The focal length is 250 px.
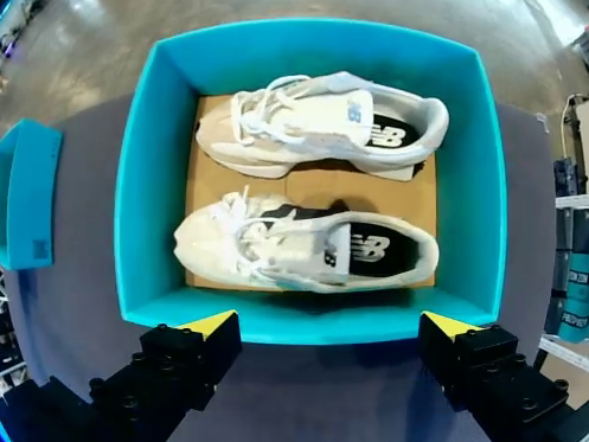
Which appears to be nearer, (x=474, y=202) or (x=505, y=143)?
(x=474, y=202)

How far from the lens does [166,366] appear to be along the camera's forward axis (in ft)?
0.218

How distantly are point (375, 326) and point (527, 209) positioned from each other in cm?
37.5

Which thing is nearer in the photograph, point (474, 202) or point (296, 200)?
point (474, 202)

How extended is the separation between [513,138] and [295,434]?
663mm

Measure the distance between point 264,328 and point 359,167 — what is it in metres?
0.219

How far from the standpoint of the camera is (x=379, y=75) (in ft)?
0.855

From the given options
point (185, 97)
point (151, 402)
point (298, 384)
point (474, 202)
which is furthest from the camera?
point (298, 384)

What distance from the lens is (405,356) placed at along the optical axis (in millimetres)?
307

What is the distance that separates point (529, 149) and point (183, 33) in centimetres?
58.0

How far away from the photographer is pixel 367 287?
0.729 feet

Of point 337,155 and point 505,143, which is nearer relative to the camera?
point 337,155

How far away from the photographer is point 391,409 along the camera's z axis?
305 millimetres

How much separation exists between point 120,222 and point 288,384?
313mm

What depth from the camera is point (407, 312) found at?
220mm

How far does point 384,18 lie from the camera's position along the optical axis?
112.9cm

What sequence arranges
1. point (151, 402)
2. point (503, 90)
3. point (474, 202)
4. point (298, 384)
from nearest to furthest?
point (151, 402) < point (474, 202) < point (298, 384) < point (503, 90)

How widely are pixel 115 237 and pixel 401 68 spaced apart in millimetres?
359

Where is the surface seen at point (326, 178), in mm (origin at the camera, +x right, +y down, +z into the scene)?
(41, -55, 318)

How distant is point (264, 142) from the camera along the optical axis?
0.814 ft

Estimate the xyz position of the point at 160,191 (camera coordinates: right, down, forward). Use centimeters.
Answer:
(-16.1, -3.5, 26.7)

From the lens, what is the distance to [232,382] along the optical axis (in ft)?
1.067

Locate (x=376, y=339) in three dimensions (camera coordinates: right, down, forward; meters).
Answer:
(0.064, 0.097, 0.179)
